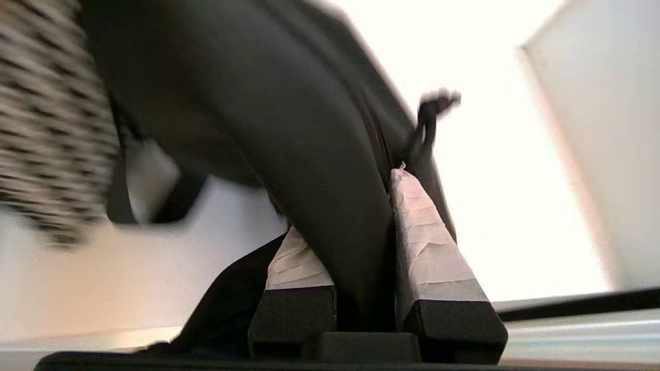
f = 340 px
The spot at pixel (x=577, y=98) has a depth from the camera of 0.643 m.
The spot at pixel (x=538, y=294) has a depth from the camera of 0.450 m.
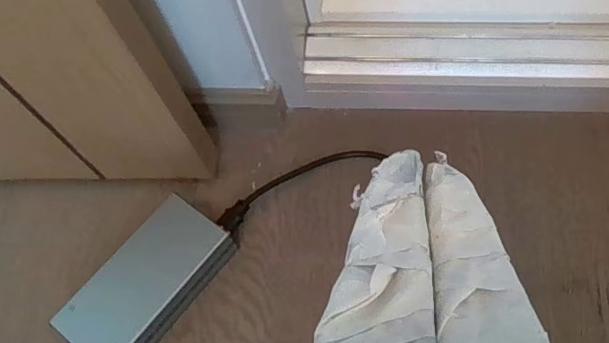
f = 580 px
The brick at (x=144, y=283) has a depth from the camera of 0.726 m.
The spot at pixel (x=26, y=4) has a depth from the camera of 0.518 m.
